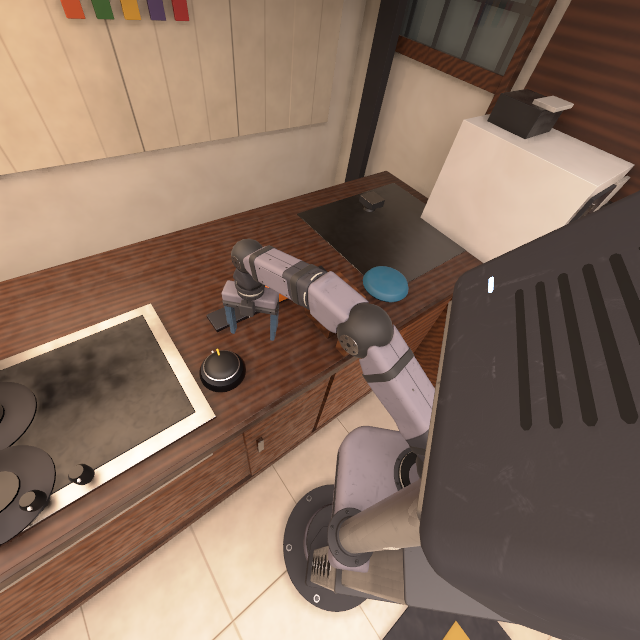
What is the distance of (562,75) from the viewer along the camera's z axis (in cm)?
126.5

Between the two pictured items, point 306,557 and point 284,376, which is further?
point 306,557

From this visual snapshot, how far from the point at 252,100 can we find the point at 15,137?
3.664ft

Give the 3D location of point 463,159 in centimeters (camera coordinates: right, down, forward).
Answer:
(61.8, -69.2, 134.1)

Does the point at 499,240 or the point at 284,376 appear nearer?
the point at 284,376

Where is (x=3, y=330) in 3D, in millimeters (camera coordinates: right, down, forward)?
(-961, 32, 946)

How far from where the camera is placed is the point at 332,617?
52.06 inches

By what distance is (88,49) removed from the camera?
4.106 feet

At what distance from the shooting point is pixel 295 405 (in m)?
1.177

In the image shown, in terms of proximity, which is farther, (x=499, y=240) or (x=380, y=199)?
(x=380, y=199)

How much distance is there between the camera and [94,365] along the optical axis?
2.932ft

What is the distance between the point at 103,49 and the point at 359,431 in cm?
177.1

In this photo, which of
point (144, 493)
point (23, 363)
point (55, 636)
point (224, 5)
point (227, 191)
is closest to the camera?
point (144, 493)

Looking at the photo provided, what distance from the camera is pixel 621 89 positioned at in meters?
1.158

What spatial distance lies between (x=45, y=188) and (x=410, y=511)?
2.043 metres

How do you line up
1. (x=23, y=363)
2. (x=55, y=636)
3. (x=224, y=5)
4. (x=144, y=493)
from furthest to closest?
1. (x=224, y=5)
2. (x=55, y=636)
3. (x=23, y=363)
4. (x=144, y=493)

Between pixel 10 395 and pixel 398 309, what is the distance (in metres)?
1.203

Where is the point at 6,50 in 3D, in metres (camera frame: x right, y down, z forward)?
(-1.138, -0.978, 1.130)

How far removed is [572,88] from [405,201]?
769mm

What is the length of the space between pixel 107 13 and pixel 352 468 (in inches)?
71.39

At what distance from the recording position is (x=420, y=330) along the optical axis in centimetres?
173.5

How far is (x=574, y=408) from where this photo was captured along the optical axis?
8.9 cm

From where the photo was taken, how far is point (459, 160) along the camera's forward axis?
1.356m
